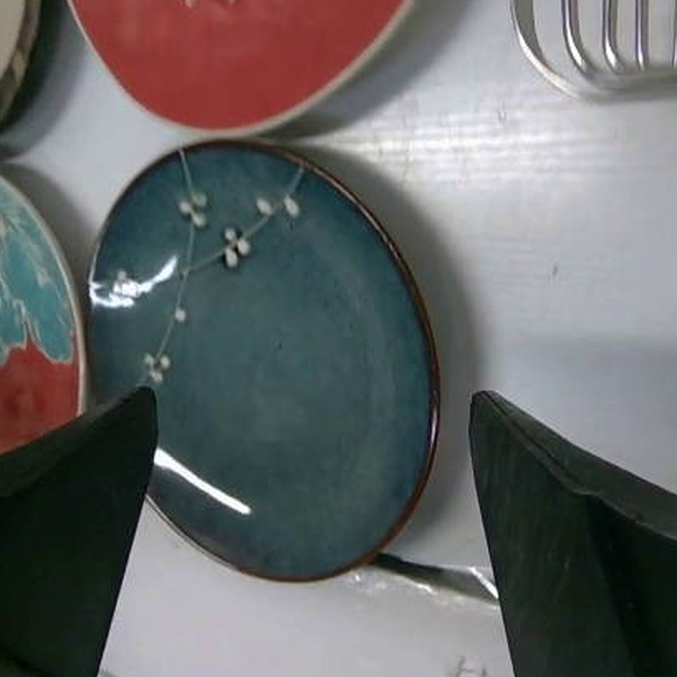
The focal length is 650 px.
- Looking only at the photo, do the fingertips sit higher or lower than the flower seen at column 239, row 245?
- lower
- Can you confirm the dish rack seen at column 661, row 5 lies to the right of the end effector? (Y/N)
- Y
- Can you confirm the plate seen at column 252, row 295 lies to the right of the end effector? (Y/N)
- N
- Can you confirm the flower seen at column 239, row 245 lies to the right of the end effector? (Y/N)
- N
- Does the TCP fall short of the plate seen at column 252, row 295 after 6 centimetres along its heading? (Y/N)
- Y
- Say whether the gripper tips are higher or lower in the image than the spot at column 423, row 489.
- higher
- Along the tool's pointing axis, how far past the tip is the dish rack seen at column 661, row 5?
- around 133 millimetres
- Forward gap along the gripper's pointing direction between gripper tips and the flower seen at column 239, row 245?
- around 146 millimetres
